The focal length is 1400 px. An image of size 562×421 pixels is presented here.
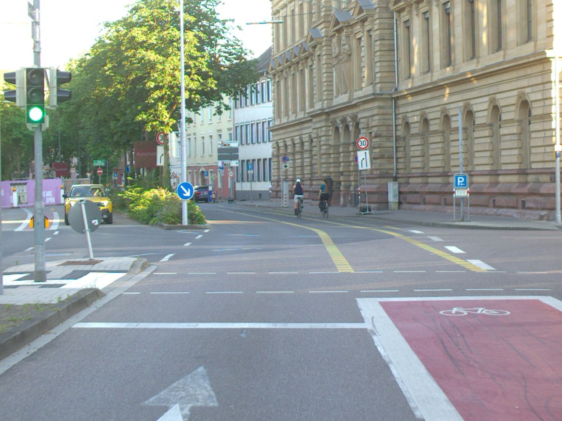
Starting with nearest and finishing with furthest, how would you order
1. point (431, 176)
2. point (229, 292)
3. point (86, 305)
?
point (86, 305)
point (229, 292)
point (431, 176)

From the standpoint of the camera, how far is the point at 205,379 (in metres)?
10.7

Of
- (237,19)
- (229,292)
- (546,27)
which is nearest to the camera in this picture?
(229,292)

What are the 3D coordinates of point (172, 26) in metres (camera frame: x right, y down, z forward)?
(-4.44, -7.50, 57.78)

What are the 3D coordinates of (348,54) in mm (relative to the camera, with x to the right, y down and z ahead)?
(3824, -8750, 79062)

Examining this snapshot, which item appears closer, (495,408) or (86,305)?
(495,408)

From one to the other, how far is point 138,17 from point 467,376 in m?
48.8

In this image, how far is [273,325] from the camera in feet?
48.4

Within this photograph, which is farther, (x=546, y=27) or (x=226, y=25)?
(x=226, y=25)

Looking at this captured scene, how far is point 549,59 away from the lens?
48.7m

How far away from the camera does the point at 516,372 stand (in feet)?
36.7

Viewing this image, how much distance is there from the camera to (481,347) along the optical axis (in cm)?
1285

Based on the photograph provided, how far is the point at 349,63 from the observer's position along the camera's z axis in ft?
260

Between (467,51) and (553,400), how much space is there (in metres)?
50.7

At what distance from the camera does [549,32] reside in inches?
1948

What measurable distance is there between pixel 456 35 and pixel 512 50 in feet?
27.0

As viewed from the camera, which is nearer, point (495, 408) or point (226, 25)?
point (495, 408)

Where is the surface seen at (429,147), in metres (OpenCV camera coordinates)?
(6.98, -2.96, 65.80)

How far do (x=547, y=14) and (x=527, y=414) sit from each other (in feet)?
137

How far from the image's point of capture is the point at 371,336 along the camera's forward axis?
13653 mm

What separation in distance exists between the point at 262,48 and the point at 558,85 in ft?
46.1

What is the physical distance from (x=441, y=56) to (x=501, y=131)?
9.25m

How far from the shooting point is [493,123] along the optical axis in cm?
5575
